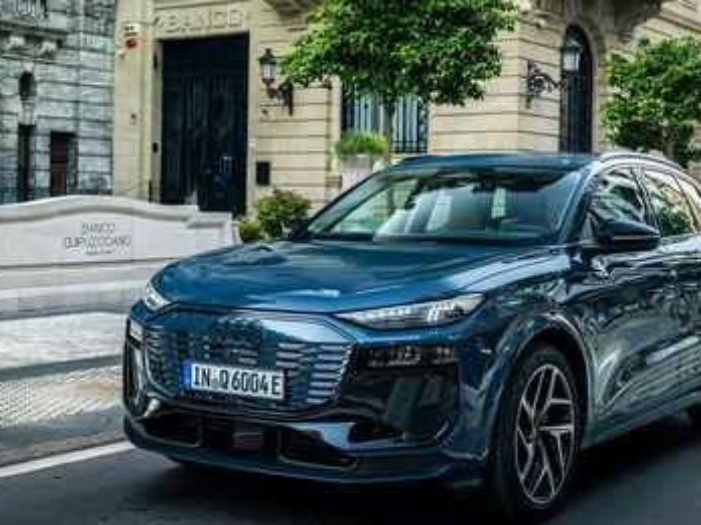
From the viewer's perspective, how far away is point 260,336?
4823mm

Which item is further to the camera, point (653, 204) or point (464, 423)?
point (653, 204)

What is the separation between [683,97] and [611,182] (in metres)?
16.8

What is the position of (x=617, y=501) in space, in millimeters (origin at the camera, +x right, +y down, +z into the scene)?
(1326, 1190, 5677)

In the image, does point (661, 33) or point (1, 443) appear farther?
point (661, 33)

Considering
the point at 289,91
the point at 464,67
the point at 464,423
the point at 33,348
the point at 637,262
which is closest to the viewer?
the point at 464,423

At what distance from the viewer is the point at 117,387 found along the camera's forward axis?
8977 millimetres

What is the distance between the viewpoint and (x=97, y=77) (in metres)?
30.3

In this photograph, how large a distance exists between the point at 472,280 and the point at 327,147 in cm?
2147

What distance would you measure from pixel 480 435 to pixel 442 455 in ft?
0.64

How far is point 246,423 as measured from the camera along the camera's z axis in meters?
4.90

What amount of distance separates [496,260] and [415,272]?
1.44 ft

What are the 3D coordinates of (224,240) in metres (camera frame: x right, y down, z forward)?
(-1.93, -0.35, 17.92)

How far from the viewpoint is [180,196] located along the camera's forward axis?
30.3 meters

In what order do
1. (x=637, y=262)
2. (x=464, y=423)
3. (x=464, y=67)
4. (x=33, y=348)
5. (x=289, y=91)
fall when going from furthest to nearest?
(x=289, y=91) > (x=464, y=67) > (x=33, y=348) > (x=637, y=262) > (x=464, y=423)

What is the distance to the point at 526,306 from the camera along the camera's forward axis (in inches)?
198

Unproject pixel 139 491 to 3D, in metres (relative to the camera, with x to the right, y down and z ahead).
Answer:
(-1.03, 1.12, 5.75)

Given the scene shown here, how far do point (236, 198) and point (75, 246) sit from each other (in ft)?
44.5

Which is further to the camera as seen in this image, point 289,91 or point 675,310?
point 289,91

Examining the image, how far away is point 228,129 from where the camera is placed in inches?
1153

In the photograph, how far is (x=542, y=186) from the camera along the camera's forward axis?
6.08m

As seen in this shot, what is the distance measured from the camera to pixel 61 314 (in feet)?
45.8

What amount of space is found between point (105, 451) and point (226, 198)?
22.6 meters
